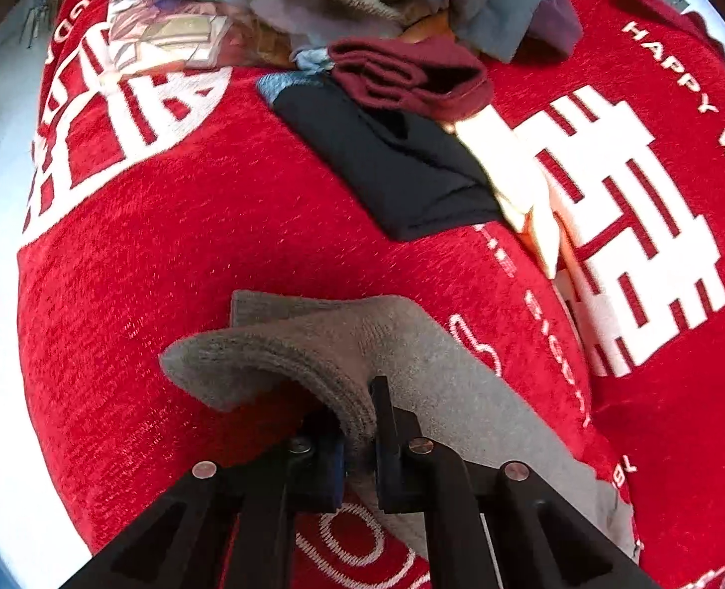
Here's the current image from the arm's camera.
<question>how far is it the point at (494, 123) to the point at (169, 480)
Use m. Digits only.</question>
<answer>0.377</answer>
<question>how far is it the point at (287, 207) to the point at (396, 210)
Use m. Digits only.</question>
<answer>0.068</answer>
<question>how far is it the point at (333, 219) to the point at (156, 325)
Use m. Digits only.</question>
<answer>0.115</answer>
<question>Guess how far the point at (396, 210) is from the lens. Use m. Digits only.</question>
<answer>0.188</answer>
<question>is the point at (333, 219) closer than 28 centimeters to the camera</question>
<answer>yes</answer>
